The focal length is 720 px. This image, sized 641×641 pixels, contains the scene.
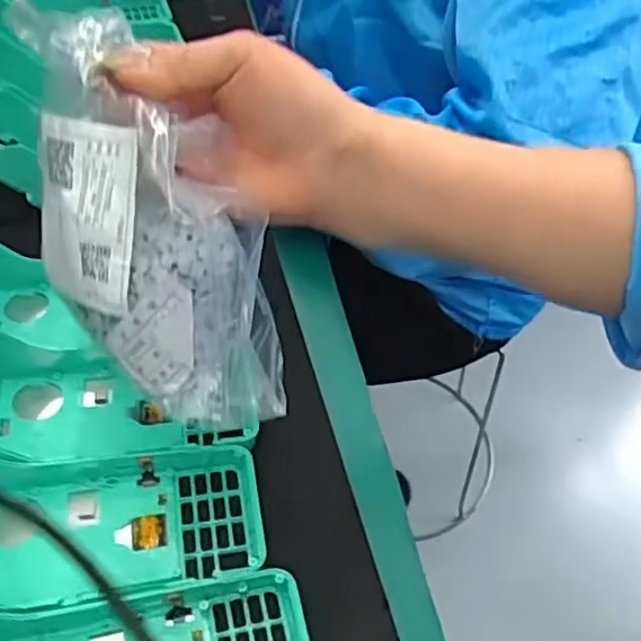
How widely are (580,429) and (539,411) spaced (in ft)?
0.292

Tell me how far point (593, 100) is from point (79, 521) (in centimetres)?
40.1

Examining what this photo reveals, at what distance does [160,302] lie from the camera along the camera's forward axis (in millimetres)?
313

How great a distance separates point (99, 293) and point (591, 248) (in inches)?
8.96

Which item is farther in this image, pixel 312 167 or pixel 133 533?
pixel 133 533

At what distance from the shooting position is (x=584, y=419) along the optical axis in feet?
4.189

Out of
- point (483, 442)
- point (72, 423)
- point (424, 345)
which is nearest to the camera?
point (72, 423)

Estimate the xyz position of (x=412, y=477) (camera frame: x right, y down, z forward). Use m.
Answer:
(0.164, 0.279, 1.275)

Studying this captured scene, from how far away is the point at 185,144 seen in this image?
1.007 feet

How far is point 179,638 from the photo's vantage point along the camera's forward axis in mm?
330

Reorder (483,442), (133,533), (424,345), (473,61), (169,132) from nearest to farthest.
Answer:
(169,132) → (133,533) → (473,61) → (424,345) → (483,442)

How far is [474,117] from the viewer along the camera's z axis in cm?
47.9

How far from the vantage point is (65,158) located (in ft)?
1.024

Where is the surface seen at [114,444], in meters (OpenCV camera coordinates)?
(-0.115, 0.069, 0.403)

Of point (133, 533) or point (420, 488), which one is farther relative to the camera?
point (420, 488)

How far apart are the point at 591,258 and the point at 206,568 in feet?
0.799

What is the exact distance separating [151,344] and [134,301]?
0.81 inches

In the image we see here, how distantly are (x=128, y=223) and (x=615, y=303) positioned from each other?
23.2 cm

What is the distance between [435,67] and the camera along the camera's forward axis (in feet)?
1.995

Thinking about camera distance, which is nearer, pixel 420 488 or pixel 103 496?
pixel 103 496

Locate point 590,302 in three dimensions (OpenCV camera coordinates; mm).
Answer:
(133, -9, 355)

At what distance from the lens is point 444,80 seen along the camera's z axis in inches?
24.41

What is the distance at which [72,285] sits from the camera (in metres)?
0.335
